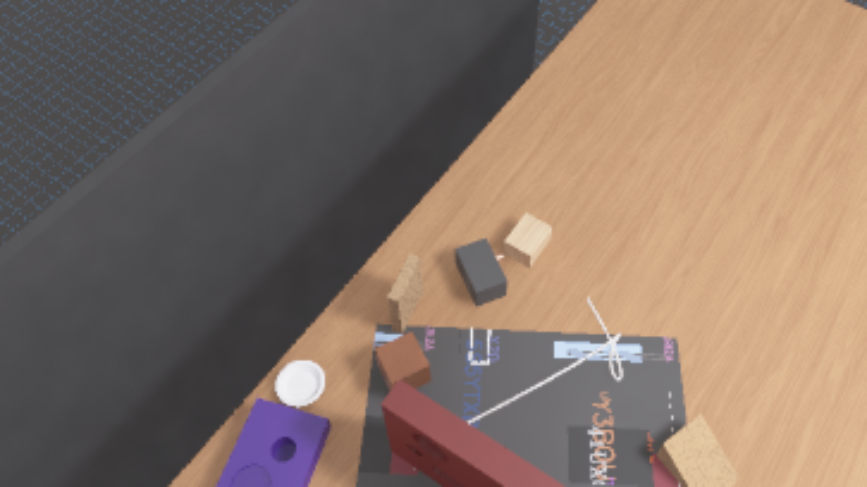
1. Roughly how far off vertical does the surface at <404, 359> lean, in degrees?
89 deg
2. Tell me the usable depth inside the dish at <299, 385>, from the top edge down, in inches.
0.3 in
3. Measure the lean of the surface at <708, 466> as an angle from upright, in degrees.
62 deg
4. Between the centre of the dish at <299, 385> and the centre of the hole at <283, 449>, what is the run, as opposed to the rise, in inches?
3.1 in
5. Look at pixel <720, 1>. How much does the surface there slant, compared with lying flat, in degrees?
0 deg
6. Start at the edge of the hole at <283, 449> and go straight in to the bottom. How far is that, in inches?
0.9 in
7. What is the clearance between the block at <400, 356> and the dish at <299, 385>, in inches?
2.4 in
